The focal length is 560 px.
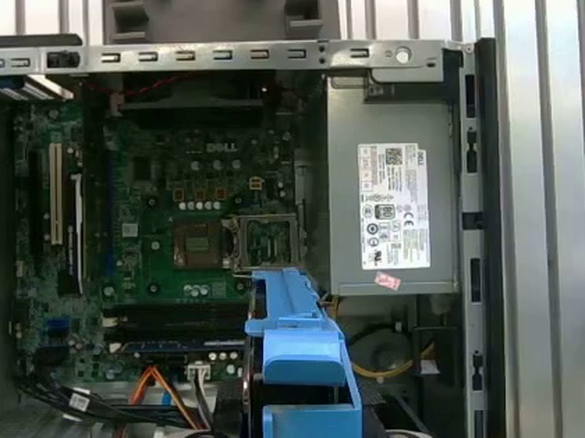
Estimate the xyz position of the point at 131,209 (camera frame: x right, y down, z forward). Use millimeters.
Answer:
(-139, -9, 470)

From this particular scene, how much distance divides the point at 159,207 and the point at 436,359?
0.255 m

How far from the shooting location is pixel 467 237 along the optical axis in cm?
34.1

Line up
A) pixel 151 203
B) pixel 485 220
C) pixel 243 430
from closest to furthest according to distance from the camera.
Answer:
pixel 243 430 < pixel 485 220 < pixel 151 203

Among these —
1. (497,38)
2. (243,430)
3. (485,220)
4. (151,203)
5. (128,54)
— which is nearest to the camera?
(243,430)

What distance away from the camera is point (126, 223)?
0.469m

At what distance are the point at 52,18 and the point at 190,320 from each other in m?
0.299

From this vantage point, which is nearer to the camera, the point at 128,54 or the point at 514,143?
the point at 128,54

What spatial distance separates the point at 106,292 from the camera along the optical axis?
467 mm

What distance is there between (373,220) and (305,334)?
210mm

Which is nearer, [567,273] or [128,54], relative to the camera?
[128,54]

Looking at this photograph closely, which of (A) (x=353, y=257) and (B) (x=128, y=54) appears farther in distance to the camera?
(A) (x=353, y=257)

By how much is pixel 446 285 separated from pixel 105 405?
0.859 feet

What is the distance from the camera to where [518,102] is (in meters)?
0.519

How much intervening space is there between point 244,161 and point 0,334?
244 millimetres

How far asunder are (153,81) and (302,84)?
10.0 cm

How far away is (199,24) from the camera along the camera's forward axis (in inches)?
19.02

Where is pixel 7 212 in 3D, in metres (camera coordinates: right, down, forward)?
(-0.239, -0.006, 0.448)

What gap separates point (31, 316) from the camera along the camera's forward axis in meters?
0.463

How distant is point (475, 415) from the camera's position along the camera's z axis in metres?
0.344

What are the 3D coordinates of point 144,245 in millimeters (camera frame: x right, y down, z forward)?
(-128, 23, 471)

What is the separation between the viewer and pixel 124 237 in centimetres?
47.0

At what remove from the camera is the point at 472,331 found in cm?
34.2
